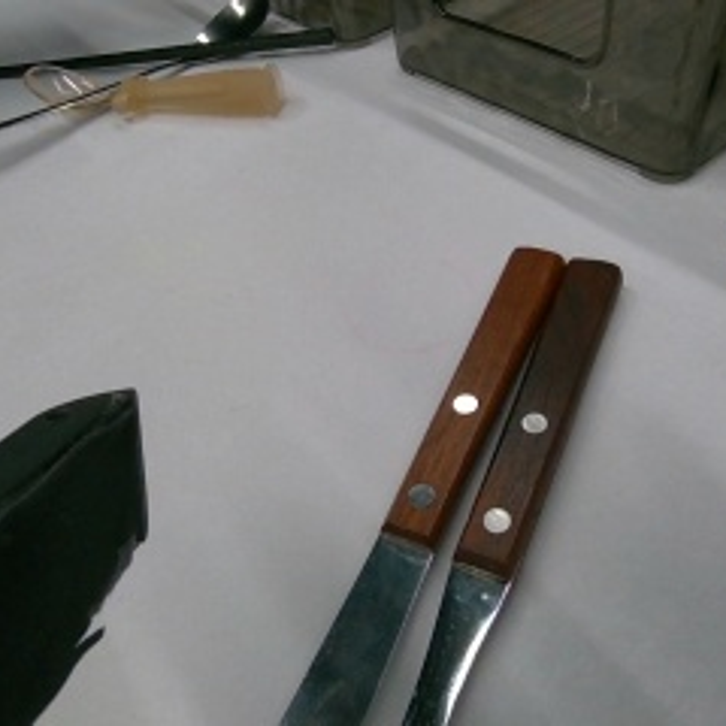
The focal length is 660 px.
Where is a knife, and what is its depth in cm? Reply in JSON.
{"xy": [343, 676], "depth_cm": 12.6}
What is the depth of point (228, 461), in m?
0.170
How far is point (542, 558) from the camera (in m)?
0.143
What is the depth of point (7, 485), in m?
0.061
